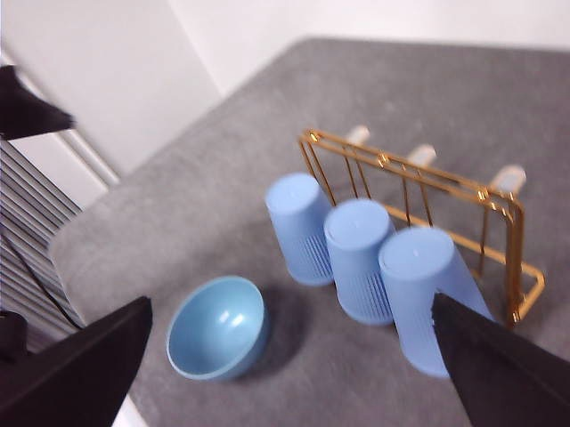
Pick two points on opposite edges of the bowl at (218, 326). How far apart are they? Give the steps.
Real size ~ 12.3 cm
Opposite edges: (217, 277), (217, 380)
Apparent size = 380 - 277 = 103 px
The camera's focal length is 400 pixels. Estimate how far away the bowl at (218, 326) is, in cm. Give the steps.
Depth = focal length * real size / apparent size = 400 * 12.3 / 103 = 47.8 cm
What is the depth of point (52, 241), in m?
0.826
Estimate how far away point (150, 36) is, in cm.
140.6
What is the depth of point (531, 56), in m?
0.639
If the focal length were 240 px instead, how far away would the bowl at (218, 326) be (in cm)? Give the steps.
Depth = focal length * real size / apparent size = 240 * 12.3 / 103 = 28.7 cm
